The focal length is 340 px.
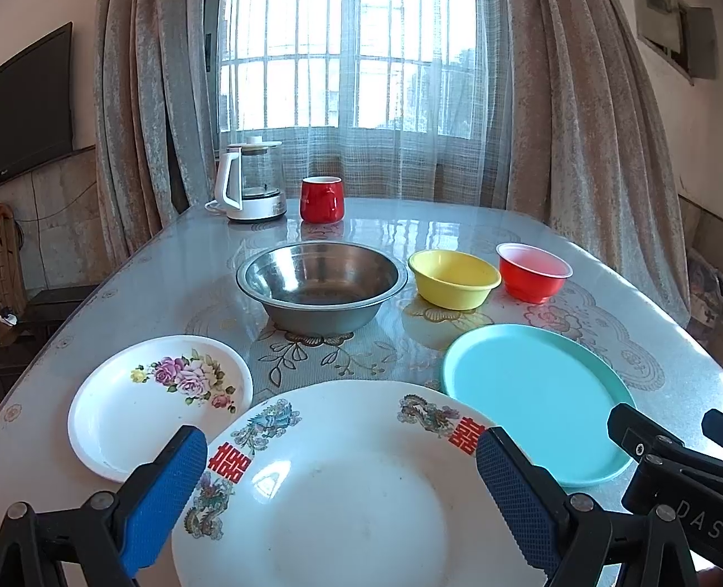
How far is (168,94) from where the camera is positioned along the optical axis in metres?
0.800

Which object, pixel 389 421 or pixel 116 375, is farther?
pixel 116 375

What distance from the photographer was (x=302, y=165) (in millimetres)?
1081

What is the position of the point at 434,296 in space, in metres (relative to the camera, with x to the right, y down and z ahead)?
(0.084, 0.003, 0.388)

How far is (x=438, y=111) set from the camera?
3.494 feet

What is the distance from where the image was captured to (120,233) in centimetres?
104.3

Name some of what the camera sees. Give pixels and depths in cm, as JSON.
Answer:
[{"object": "floral plate", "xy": [143, 409], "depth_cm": 22.1}, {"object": "large white plate", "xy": [360, 531], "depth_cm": 15.5}]

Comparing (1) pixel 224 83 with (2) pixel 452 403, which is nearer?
(2) pixel 452 403

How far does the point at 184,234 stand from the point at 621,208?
1.247 m

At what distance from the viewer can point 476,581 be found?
0.119m

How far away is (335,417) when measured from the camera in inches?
8.20

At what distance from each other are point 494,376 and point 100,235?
1498 mm

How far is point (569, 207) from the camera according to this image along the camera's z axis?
3.078 feet

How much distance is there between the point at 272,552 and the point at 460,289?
30.7cm

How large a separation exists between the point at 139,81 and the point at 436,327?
109.2 cm

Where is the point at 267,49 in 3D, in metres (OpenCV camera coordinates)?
(-0.357, -1.007, 1.093)

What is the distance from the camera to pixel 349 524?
158 mm

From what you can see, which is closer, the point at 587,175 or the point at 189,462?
the point at 189,462
